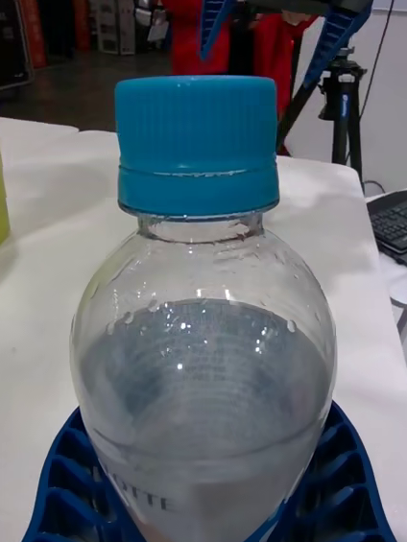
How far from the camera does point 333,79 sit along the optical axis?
104.0 centimetres

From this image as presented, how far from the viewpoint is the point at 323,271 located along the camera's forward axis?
42.2 centimetres

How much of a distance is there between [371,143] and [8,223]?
238.2 cm

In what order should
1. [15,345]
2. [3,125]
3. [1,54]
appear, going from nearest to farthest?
[15,345], [3,125], [1,54]

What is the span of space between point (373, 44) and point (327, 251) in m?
2.19

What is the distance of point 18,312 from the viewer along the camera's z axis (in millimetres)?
339

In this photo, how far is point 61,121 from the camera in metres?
3.17

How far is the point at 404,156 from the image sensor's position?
2.24 m

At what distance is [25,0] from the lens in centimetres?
399.2

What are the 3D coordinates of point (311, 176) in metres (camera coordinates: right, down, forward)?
(0.195, -0.170, 0.673)

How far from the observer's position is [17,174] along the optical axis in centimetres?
60.4

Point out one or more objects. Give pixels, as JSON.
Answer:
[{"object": "clear bottle", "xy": [204, 384]}]

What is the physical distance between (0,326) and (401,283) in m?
0.68

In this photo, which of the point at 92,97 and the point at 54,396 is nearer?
the point at 54,396

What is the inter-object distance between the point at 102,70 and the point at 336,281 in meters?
5.57

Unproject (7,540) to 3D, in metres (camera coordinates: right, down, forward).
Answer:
(-0.100, 0.138, 0.197)

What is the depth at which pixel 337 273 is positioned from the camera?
0.42 m

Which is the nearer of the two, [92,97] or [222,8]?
[222,8]
